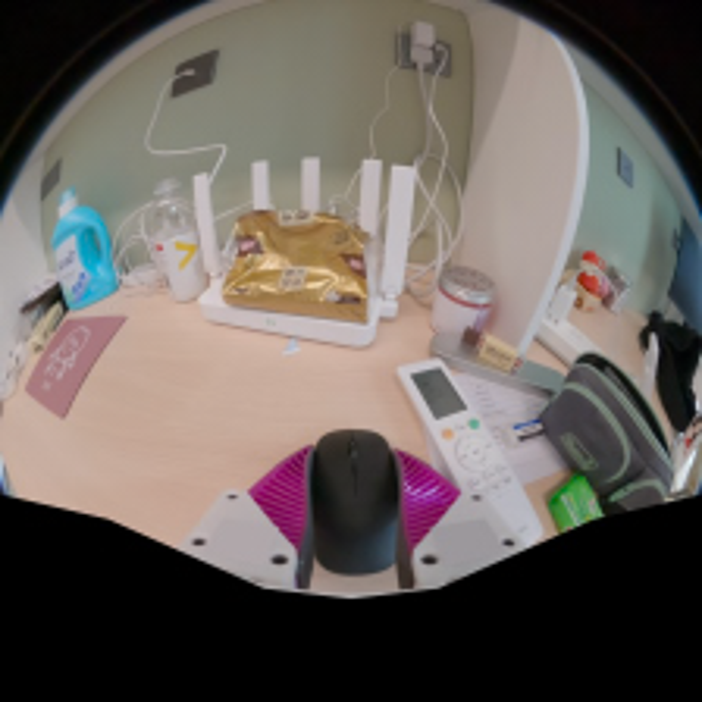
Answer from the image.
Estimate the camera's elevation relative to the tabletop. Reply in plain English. The camera is at 19.8 cm.
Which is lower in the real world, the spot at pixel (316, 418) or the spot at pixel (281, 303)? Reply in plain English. The spot at pixel (316, 418) is lower.
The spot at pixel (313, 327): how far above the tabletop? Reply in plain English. Its height is 2.3 cm.
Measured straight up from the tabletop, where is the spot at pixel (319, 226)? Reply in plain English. It's 12.0 cm up.
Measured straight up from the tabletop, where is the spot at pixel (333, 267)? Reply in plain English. It's 8.7 cm up.
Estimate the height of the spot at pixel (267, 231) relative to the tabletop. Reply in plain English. Its height is 11.0 cm.
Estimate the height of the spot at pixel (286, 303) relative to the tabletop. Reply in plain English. Its height is 5.0 cm.
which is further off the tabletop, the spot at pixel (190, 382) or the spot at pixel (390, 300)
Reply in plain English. It's the spot at pixel (390, 300).
